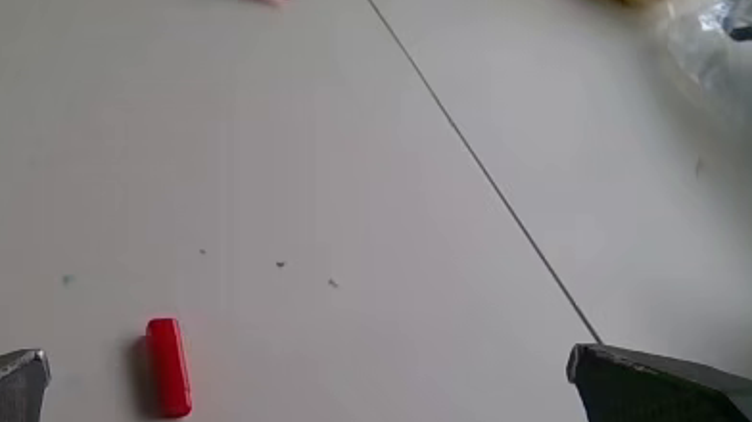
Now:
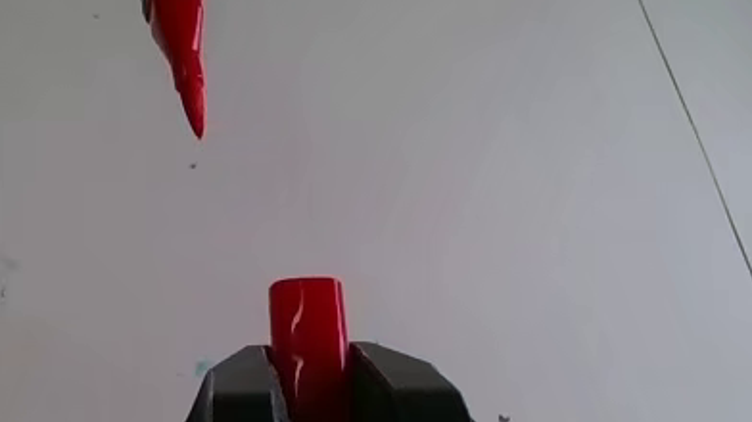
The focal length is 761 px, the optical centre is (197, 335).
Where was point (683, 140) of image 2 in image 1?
[376, 54]
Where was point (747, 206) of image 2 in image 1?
[430, 87]
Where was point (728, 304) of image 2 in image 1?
[424, 157]
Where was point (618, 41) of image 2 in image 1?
out of view
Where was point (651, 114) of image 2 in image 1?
[348, 42]
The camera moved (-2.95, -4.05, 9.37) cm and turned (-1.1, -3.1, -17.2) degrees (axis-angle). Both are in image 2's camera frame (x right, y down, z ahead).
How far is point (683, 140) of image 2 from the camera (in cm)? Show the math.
Same point in image 1: (376, 54)
Lens distortion: small
Corrected for the turn = (376, 54) rotated by (1.1, 3.1, 17.2) degrees = (500, 106)
Parallax in x = 500 - 683 = -183 px
Pixels from centre = 500 - 197 = 303 px
Depth = (focal length × move right - pixels from centre × move ahead) / parallax = (761 × (-2.95) - 303 × 9.37) / (-183) = (-2244.95 - 2839.11) / (-183) = -5084.06 / (-183) = 27.8 cm
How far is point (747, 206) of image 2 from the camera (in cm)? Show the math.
Same point in image 1: (430, 87)
Lens distortion: too large to triangulate
Depth ≈ 26.4 cm
